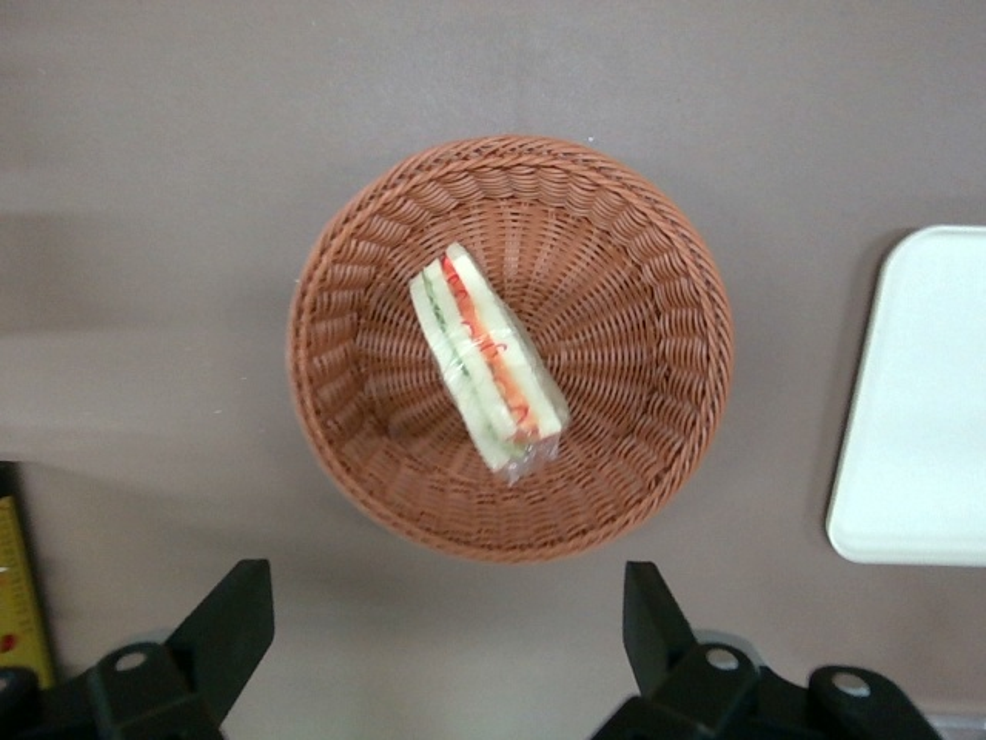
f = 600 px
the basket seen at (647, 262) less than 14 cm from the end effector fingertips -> No
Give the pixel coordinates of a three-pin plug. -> I don't see the three-pin plug anywhere in the frame.
